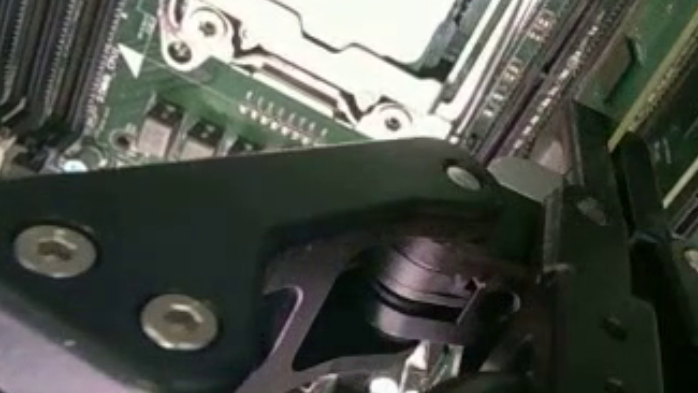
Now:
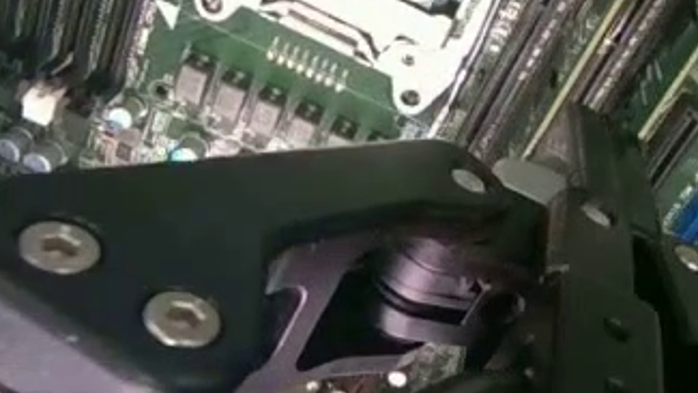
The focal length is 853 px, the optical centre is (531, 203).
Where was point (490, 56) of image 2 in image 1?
[483, 122]
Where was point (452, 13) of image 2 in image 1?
[442, 77]
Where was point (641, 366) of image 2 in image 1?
on the gripper
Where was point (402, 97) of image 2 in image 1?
hidden
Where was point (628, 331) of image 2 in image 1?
on the gripper
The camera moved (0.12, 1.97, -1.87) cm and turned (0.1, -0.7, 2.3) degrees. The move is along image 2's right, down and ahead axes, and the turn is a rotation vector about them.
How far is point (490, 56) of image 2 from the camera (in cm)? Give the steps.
Match in image 1: (483, 122)
Lens distortion: small
Without the rotation = (483, 122) rotated by (-0.1, 0.7, -2.3) degrees = (490, 125)
Disparity in y = 125 - 56 = 69 px
Pixels from centre = 125 - 203 = -78 px
Depth = (focal length * move down - pixels from centre * move ahead) / disparity = (853 * 1.97 - (-78) * (-1.87)) / 69 = (1680.41 - 145.86) / 69 = 1534.55 / 69 = 22.2 cm
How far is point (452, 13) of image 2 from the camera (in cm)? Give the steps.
Match in image 1: (442, 77)
Lens distortion: small
Without the rotation = (442, 77) rotated by (-0.1, 0.7, -2.3) degrees = (448, 82)
Disparity in y = 82 - 13 = 69 px
Pixels from centre = 82 - 203 = -121 px
Depth = (focal length * move down - pixels from centre * move ahead) / disparity = (853 * 1.97 - (-121) * (-1.87)) / 69 = (1680.41 - 226.27) / 69 = 1454.14 / 69 = 21.1 cm
